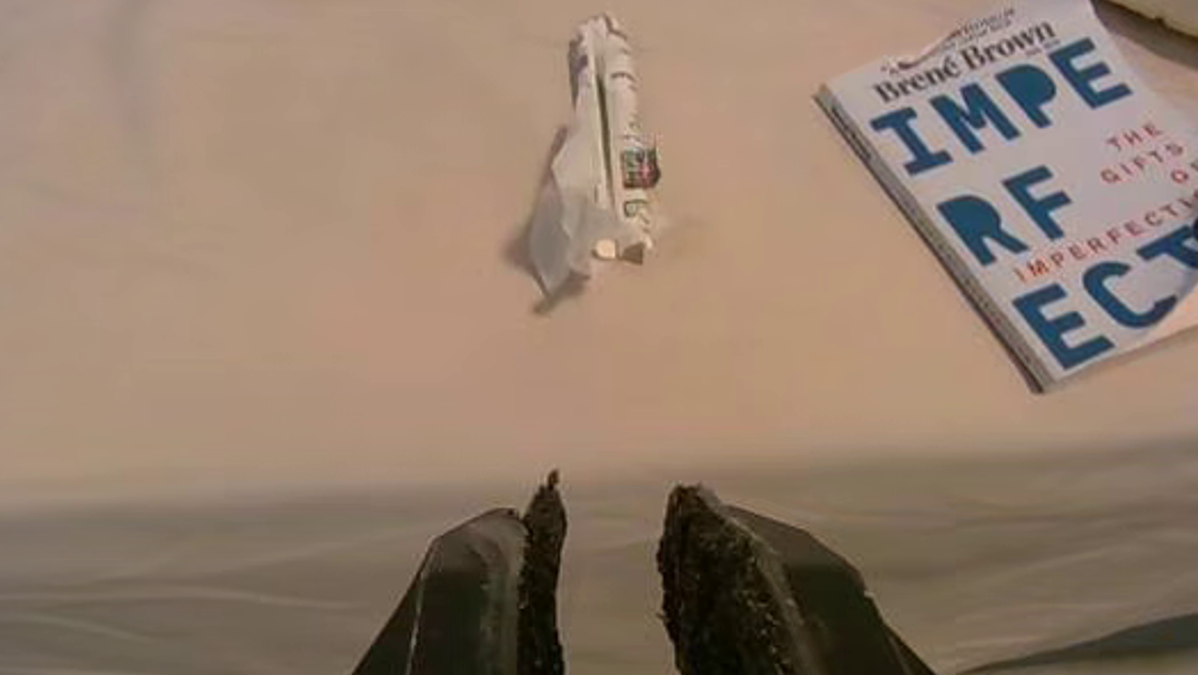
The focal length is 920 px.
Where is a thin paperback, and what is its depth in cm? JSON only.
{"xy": [1029, 168], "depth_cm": 44.5}
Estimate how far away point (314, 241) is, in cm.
40.2
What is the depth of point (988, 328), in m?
0.42
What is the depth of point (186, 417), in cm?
35.9
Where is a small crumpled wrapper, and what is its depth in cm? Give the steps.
Pixel: (590, 154)
Endpoints: (554, 152), (661, 177)
Size in pixels = √((661 - 554)² + (177 - 152)²) = 110 px
True size ≈ 5.0 cm
Depth = focal length · true size / size in pixels = 920 · 5.0 / 110 = 41.8 cm
